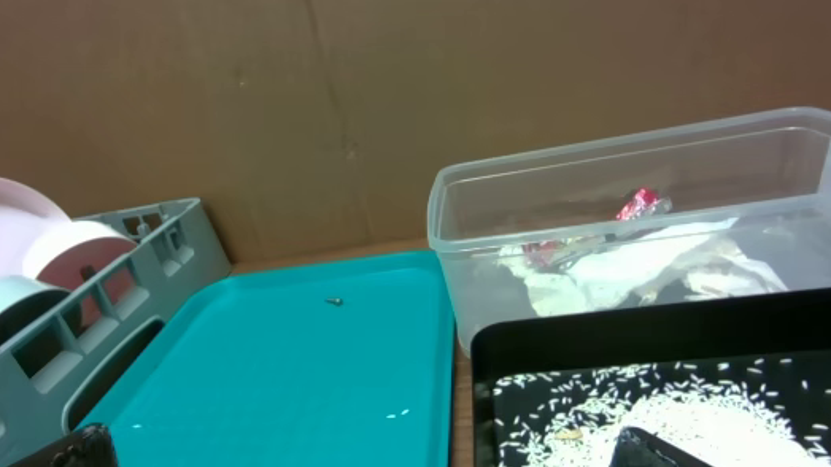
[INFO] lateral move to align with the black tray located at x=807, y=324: 279 millimeters to the right
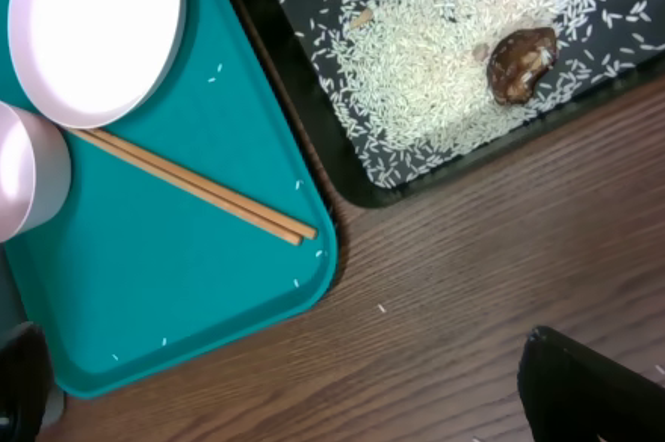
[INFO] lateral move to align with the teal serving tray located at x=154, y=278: 104 millimeters to the left
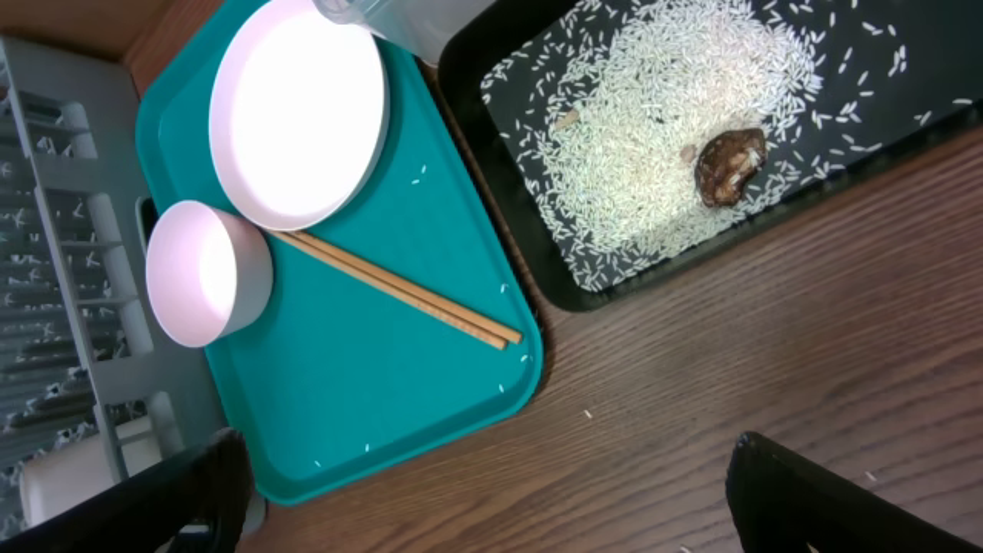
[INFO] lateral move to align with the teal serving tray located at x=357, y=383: 104 millimeters to the left
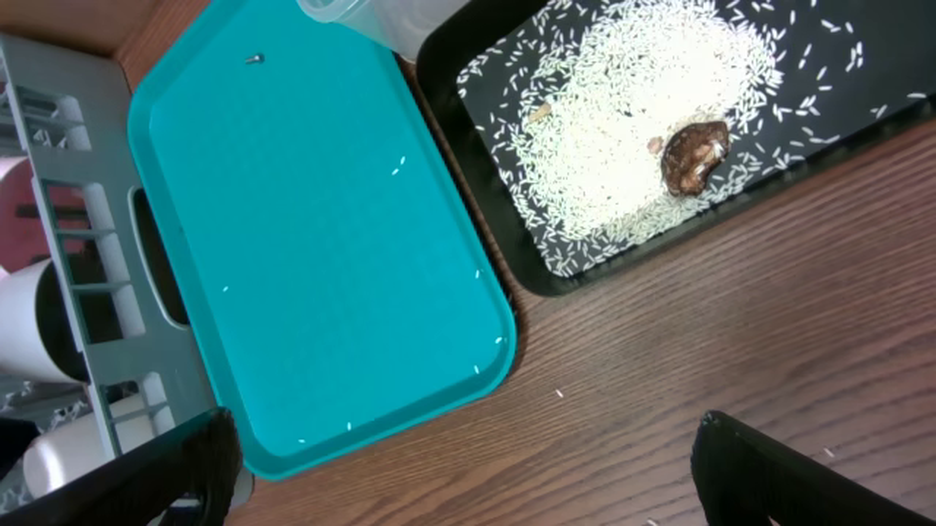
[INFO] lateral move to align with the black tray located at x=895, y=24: 212 millimeters to the right
